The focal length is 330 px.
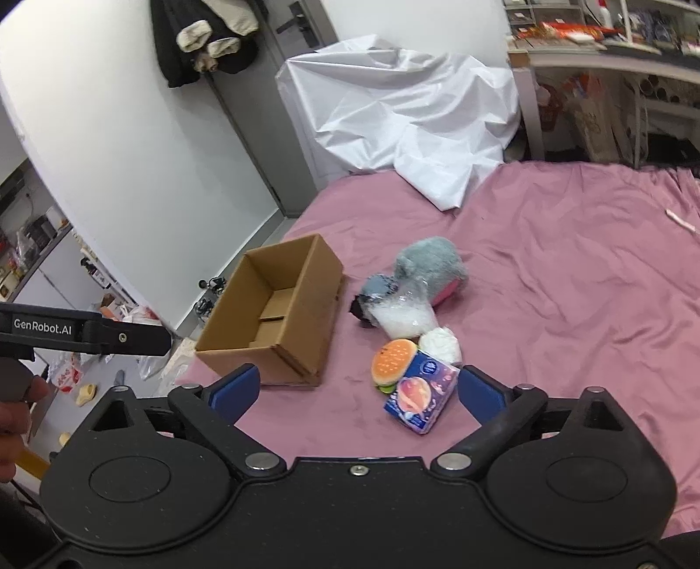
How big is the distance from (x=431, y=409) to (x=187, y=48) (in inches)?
53.68

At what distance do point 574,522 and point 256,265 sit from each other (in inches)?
21.57

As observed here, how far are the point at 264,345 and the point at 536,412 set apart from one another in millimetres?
462

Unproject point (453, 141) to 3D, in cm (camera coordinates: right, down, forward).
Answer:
(22.3, -34.8, 69.1)

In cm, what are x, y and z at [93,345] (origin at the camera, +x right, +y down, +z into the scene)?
(-12.0, 2.6, 11.0)

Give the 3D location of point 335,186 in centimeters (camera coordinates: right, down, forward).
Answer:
(-5.7, -25.1, 77.0)

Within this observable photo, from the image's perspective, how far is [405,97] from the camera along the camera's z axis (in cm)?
76.9

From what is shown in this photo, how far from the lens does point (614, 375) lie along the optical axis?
0.25m

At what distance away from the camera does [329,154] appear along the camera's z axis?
2.550 ft

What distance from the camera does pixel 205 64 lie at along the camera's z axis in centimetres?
101.2

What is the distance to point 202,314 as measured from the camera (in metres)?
1.29

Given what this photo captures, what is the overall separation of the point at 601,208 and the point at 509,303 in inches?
9.93

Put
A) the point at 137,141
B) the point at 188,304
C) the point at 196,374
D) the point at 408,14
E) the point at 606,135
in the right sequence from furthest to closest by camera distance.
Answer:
1. the point at 188,304
2. the point at 137,141
3. the point at 408,14
4. the point at 606,135
5. the point at 196,374

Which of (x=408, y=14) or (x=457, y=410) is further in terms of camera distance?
(x=408, y=14)

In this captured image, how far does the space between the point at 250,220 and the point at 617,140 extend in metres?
1.68

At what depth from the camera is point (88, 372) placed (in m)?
1.55

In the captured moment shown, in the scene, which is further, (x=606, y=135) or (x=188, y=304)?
(x=188, y=304)

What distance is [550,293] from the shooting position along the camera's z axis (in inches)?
13.43

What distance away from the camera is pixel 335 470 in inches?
2.17

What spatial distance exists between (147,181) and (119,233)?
10.35 inches

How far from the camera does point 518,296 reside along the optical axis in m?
0.36

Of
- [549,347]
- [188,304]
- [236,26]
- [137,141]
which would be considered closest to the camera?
[549,347]

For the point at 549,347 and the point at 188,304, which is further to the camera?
the point at 188,304
